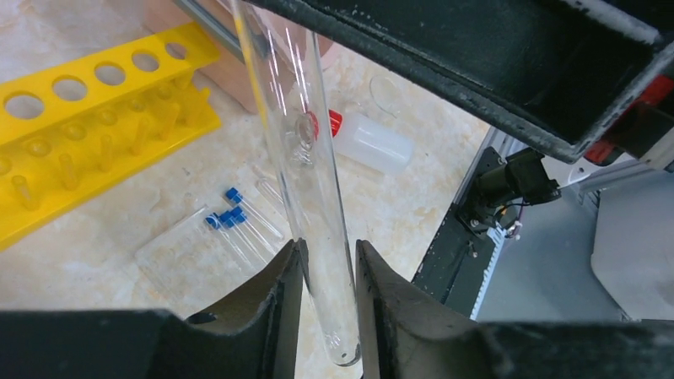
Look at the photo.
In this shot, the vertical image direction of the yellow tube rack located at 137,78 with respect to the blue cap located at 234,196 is up.
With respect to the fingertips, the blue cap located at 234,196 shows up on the left side of the frame.
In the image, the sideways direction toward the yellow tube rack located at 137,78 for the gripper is left.
